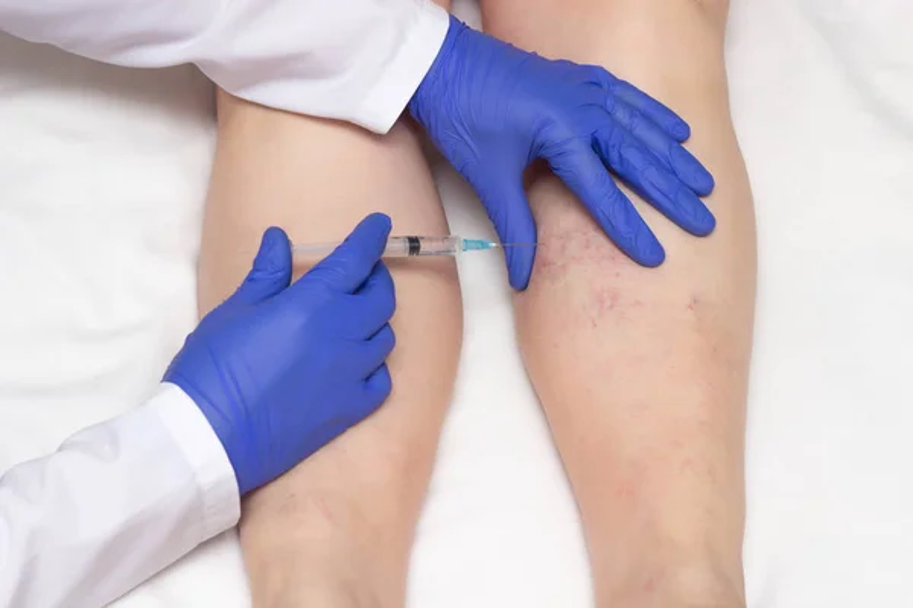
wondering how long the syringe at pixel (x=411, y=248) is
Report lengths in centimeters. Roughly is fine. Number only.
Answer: 13
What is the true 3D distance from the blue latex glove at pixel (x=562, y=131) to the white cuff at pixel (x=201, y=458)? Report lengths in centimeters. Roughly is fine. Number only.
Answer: 26
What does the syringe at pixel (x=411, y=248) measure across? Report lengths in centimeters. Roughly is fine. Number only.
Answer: 1
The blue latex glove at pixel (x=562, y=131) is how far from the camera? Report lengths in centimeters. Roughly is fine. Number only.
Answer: 90
